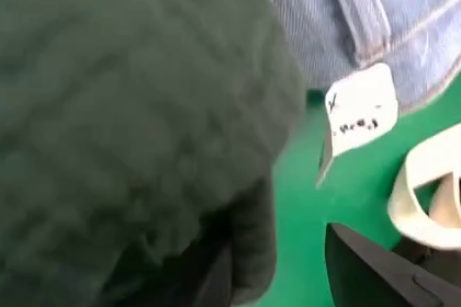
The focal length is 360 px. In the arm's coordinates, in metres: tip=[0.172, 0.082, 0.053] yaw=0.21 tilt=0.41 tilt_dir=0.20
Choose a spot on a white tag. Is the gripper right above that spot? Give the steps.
White tag: at (361, 107)
Going straight down, the gripper lands at: (219, 173)
Gap right in the image ≈ 0.052 m
Gap up in the image ≈ 0.032 m
Image right, in the arm's axes = (cos(yaw), sin(yaw)) = (cos(0.21), sin(0.21)) = (0.978, 0.208)
Image up, in the arm's axes = (-sin(yaw), cos(yaw)) = (-0.208, 0.978)
Move = gap right · image right + gap up · image up = 0.052 · (0.978, 0.208) + 0.032 · (-0.208, 0.978) = (0.044, 0.042) m
New position = tip + move = (0.172, 0.082) + (0.044, 0.042) = (0.216, 0.124) m
Length of the move = √(0.044² + 0.042²) = 0.061 m
Lined up (within 0.02 m)? 0.061 ≥ 0.02, so no
